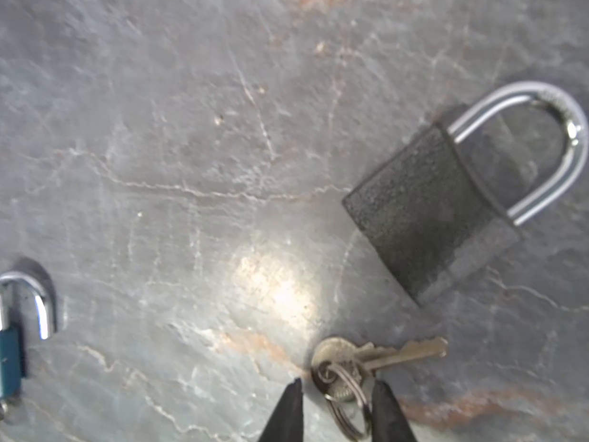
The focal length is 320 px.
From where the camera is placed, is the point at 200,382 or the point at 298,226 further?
the point at 200,382

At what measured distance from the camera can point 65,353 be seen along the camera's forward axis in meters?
0.135

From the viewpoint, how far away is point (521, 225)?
0.073 meters

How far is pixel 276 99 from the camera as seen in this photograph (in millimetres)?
88

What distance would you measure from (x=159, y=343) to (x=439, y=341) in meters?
0.093

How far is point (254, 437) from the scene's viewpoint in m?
0.113

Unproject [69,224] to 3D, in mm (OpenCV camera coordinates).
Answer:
(-75, 1, 121)

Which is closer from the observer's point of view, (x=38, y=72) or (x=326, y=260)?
(x=326, y=260)

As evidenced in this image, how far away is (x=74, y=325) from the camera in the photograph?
130mm

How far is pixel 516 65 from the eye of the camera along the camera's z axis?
0.219 ft

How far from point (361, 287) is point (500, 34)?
0.068 meters

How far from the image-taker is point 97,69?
105mm

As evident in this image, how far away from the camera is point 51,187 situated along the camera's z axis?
0.120 metres

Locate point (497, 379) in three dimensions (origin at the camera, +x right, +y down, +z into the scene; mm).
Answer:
(56, 41, 82)

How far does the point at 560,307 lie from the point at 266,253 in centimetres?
8.0

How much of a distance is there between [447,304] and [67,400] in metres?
0.149

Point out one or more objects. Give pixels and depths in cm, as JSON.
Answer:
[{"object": "counter", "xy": [170, 142], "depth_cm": 10.1}, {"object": "closed padlock", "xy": [444, 206], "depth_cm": 6.8}, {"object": "keys", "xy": [349, 363], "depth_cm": 9.5}]
